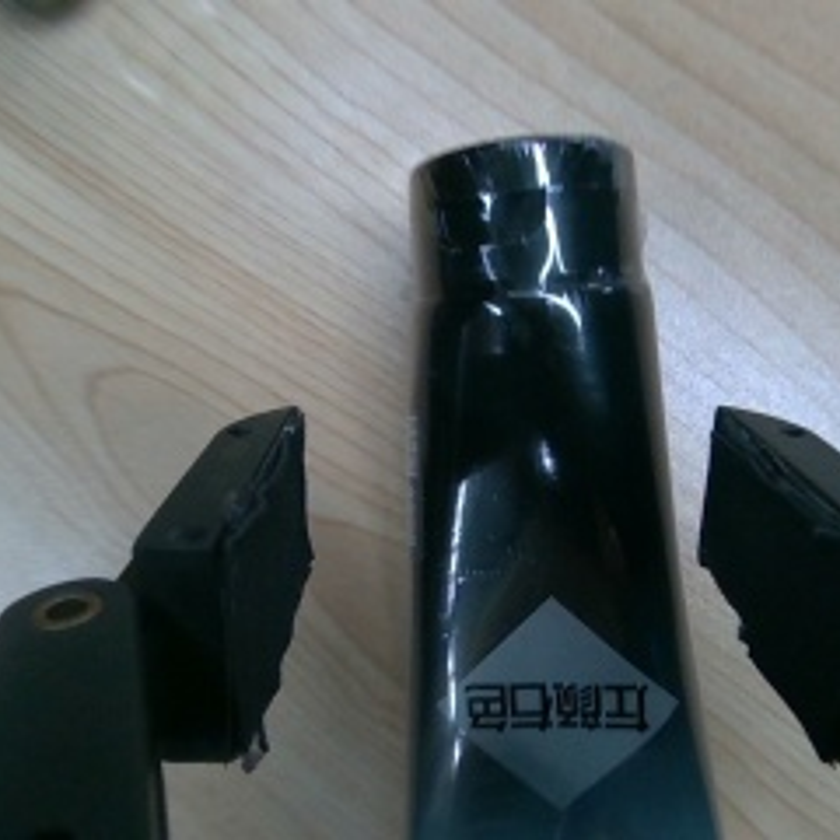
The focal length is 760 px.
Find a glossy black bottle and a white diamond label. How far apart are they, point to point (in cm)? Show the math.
Glossy black bottle: at (558, 754), depth: about 10.4 cm
White diamond label: at (561, 708), depth: about 10.5 cm
Gap across the image: about 0.6 cm
Depth gap = 10.5 - 10.4 = 0.1 cm
Total distance = sqrt(gap across the image^2 + depth gap^2) = sqrt(0.6^2 + 0.1^2) = 0.6 cm
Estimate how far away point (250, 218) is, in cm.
15.3
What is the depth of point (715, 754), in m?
0.145
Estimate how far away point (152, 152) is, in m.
0.154
